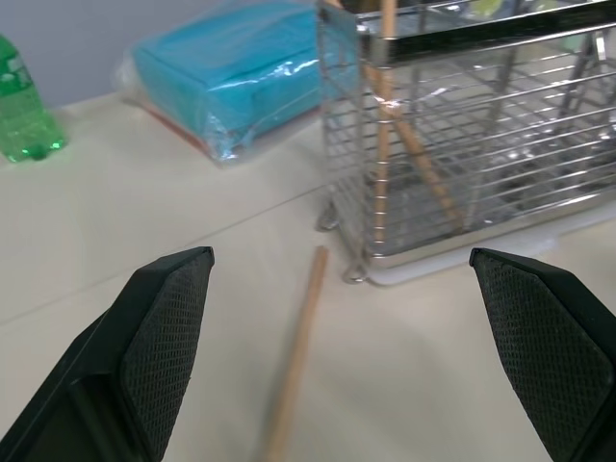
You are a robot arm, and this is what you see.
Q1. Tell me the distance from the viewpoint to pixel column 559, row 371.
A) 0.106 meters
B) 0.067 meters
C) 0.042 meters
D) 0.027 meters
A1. B)

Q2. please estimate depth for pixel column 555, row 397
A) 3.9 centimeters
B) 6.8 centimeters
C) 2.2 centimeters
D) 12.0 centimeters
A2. B)

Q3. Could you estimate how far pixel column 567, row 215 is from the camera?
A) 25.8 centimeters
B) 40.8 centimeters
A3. A)

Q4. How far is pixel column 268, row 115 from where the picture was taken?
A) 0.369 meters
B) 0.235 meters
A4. A)

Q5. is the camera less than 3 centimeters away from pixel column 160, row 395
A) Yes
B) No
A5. B)

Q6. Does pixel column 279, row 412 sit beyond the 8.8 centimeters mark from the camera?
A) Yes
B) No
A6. A)

